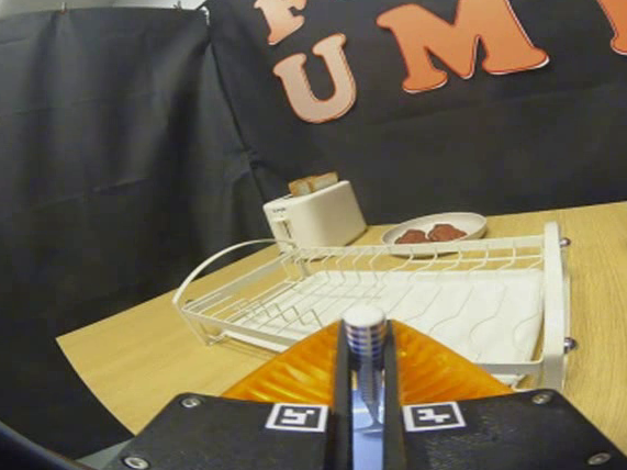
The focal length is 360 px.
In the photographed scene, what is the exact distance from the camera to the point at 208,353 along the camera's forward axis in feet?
1.436

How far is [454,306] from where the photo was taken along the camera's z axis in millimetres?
380

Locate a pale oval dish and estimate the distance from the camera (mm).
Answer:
[434, 228], 651 mm

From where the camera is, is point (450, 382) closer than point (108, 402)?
Yes

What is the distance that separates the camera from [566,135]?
57.1 cm

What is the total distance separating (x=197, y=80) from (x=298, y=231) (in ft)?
2.767

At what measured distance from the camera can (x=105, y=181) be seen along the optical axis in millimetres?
940

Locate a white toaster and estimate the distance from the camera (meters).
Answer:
(315,214), 0.685 meters

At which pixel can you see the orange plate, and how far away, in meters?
(434, 368), 0.106 meters

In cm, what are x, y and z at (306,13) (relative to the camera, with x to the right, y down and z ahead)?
(-4.0, -73.2, 86.0)

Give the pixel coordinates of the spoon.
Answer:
[365, 340]

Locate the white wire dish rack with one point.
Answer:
(401, 302)

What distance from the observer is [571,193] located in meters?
0.605

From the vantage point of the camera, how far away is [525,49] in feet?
1.823

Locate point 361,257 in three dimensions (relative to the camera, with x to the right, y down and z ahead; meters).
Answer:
(0.087, 0.048, 0.651)

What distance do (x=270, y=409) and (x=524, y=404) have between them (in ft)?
0.207

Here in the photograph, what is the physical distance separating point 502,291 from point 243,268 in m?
0.565

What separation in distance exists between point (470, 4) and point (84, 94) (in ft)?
3.697

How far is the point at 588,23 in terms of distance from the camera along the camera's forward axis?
1.428ft

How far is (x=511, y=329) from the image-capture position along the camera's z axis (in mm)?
299

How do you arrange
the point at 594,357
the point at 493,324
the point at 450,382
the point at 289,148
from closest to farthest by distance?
the point at 450,382 → the point at 594,357 → the point at 493,324 → the point at 289,148

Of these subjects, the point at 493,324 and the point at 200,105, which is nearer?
the point at 493,324
